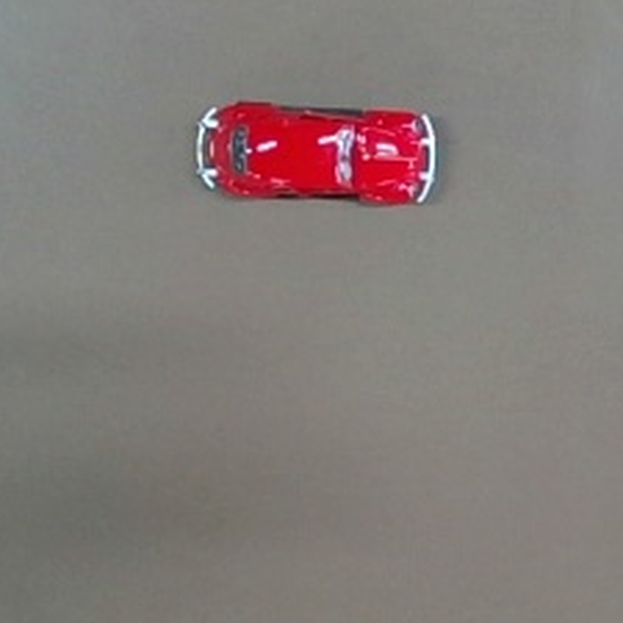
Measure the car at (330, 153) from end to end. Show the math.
Real size ≈ 11.6 cm
Edges: (196, 147), (432, 158)
Size in the image = √((432 − 196)² + (158 − 147)²) = 236 px
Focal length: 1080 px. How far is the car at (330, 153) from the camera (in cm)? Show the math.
Distance = focal length × real size ÷ size in the image = 1080 × 11.6 ÷ 236 = 53.1 cm
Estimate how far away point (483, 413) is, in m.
0.56
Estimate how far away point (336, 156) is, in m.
0.51
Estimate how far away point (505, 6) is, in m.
0.53
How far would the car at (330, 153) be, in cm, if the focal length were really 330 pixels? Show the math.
Distance = focal length × real size ÷ size in the image = 330 × 11.6 ÷ 236 = 16.2 cm
